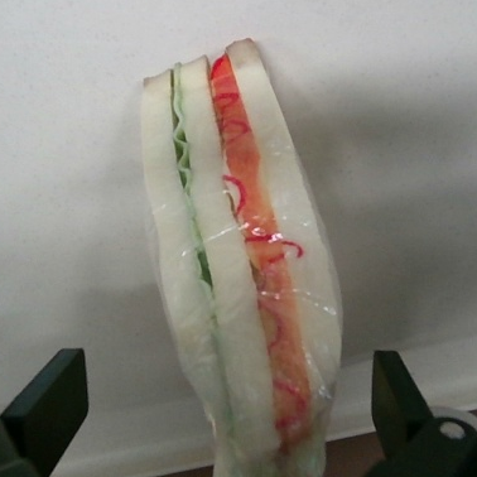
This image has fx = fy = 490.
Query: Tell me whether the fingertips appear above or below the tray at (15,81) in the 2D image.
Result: Below.
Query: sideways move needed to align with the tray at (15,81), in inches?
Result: left by 3.4
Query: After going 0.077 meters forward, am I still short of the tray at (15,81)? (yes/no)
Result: No.
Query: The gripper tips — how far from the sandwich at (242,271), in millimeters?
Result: 38
